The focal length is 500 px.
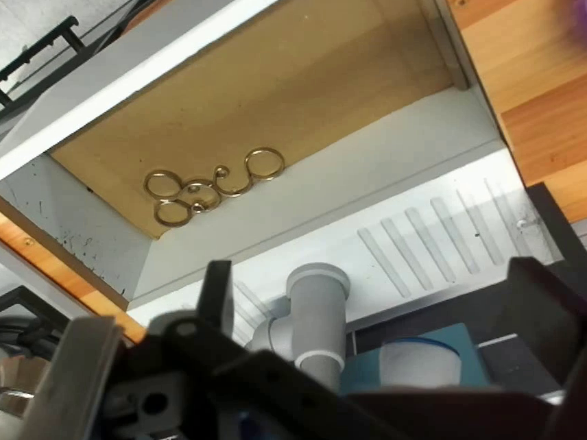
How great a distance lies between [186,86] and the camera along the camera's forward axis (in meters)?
0.40

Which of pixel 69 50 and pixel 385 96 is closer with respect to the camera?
pixel 385 96

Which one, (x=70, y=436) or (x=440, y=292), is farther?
(x=440, y=292)

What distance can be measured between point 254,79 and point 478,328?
0.843ft

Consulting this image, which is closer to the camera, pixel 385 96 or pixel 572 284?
pixel 572 284

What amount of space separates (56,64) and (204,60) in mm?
441

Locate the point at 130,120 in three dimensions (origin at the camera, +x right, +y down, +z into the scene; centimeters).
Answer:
(-13.6, -8.2, 41.6)

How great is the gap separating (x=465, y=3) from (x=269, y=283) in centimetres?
24.1

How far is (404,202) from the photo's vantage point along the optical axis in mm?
348

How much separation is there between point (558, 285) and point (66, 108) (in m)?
0.33

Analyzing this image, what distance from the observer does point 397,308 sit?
0.42m

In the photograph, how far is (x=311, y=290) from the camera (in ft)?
1.23

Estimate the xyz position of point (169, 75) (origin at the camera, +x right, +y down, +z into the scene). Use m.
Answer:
(-0.098, -0.114, 0.393)

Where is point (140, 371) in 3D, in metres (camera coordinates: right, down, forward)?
(-0.034, 0.033, 0.110)

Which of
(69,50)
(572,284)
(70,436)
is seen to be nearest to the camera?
(70,436)

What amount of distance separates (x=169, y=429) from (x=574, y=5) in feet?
0.88

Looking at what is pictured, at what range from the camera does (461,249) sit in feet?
1.23

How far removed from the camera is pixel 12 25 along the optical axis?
2.782 feet

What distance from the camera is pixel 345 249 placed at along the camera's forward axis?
378mm

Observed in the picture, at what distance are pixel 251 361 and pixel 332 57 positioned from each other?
33.0cm

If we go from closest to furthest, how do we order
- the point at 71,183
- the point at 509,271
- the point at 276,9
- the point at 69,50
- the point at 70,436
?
the point at 70,436
the point at 509,271
the point at 276,9
the point at 71,183
the point at 69,50

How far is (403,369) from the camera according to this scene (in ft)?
0.75

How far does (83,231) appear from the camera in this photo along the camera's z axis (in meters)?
0.43
